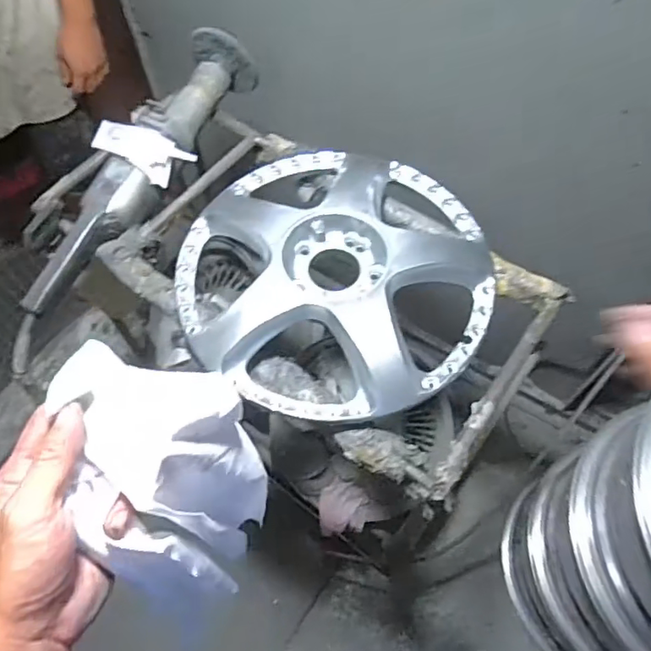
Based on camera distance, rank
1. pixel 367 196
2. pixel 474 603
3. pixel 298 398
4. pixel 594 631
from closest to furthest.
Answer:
pixel 298 398 < pixel 367 196 < pixel 594 631 < pixel 474 603

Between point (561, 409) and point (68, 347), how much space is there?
128.3cm

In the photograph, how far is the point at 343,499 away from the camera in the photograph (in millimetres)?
1088

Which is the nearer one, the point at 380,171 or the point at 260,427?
the point at 380,171

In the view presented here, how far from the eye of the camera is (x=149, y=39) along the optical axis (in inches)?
44.88

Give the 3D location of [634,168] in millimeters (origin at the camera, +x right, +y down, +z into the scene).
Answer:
(462, -235, 836)

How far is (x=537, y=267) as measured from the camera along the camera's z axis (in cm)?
102.3

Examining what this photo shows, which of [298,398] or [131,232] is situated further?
[131,232]

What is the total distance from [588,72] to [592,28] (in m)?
0.062

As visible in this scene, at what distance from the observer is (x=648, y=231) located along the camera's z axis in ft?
2.851

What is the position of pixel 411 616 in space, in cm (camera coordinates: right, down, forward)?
(18.3, 62.2, 119.2)

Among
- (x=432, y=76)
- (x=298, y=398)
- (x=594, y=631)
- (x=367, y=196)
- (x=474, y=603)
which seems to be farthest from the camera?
(x=474, y=603)

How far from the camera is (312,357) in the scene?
1.162 m

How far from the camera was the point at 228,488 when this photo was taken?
16.44 inches

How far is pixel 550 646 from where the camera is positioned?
1146 mm

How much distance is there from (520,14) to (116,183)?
0.606 m

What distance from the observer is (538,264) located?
1017 millimetres

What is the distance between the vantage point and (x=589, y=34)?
73.6 cm

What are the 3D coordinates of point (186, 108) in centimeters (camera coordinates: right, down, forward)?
(-21.8, -33.9, 86.6)

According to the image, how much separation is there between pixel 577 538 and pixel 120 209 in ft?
2.873

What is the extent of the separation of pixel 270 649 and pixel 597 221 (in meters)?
1.043

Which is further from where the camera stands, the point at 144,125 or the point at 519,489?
the point at 519,489

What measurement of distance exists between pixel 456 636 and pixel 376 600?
0.179m
